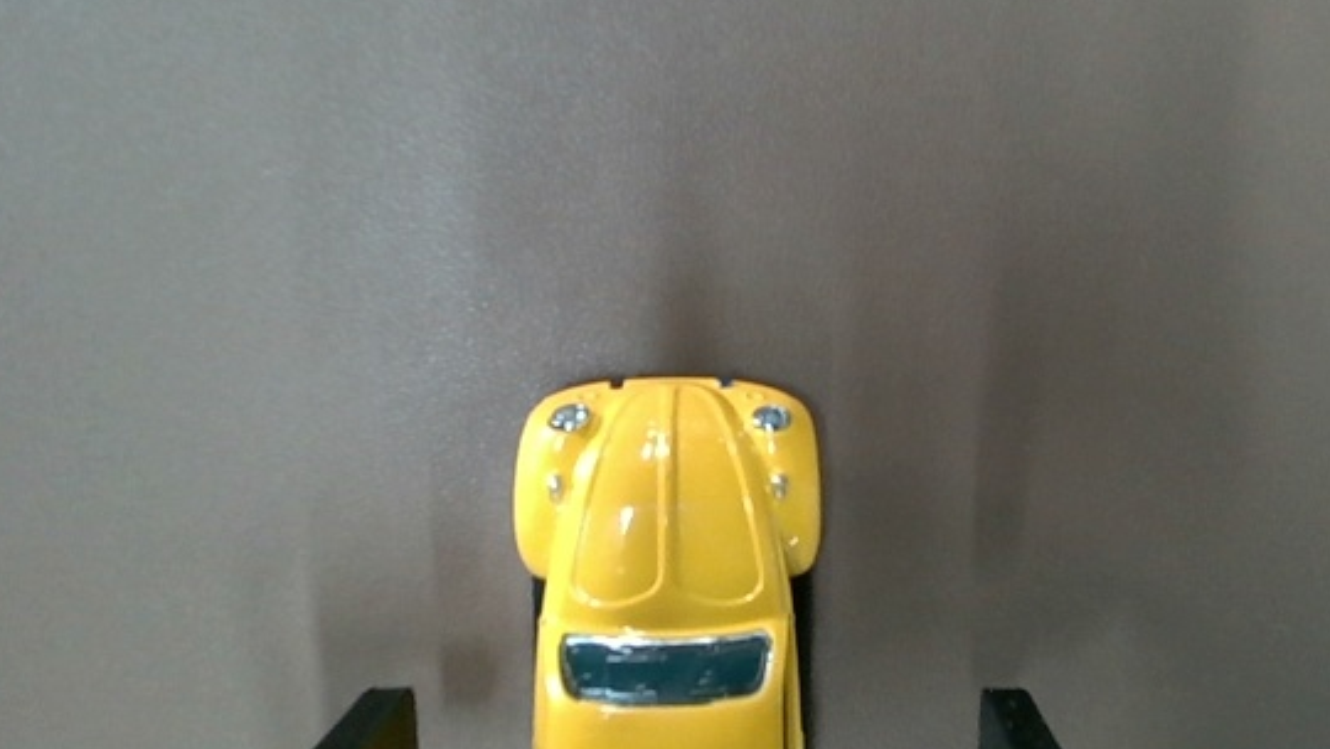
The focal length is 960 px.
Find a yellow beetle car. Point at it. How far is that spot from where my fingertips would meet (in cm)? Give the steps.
Where the fingertips would meet: at (701, 709), depth ≈ 16.4 cm
Yellow beetle car: at (673, 671), depth ≈ 13.6 cm
Forward = object depth − fingertip depth = 13.6 − 16.4 = -2.8 cm
Right of the fingertips ≈ -0.2 cm
Down from the fingertips ≈ -1.6 cm
Distance = √(forward² + right² + down²) = √((-2.8)² + (-0.2)² + (-1.6)²) = 3.2 cm
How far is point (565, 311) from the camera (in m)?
0.164
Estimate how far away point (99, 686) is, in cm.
16.5
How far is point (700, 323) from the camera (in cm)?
16.6
